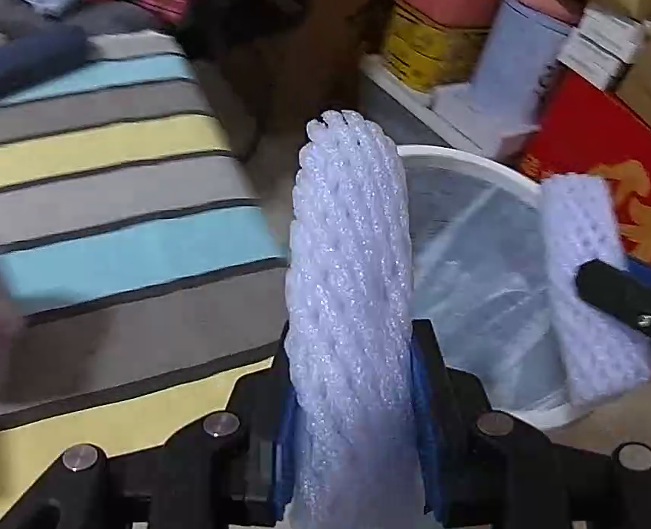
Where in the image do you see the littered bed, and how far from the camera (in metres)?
(98, 166), 0.287 metres

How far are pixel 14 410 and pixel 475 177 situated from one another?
0.372m

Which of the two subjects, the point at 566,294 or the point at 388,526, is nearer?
the point at 388,526

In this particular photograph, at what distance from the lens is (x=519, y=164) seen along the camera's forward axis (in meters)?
0.956

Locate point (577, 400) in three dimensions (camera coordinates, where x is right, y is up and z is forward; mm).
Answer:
(104, -60, 172)

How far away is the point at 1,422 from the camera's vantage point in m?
0.173

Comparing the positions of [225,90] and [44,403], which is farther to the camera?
[225,90]

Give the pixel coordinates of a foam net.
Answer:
(351,288)

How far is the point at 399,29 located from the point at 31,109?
892 mm

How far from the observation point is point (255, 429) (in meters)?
0.081

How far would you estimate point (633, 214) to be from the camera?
76.5 cm

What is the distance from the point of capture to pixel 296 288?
115 mm

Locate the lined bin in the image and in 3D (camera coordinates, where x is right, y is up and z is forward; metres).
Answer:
(488,181), at (0.139, 0.070, 0.382)

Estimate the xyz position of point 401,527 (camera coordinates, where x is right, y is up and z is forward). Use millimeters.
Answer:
(15, -58, 90)

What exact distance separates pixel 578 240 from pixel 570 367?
0.180 feet

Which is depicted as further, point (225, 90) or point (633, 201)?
point (225, 90)

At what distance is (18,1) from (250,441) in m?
0.737

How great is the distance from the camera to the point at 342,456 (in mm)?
92

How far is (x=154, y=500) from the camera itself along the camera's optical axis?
2.41 inches

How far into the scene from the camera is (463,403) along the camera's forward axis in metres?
0.088
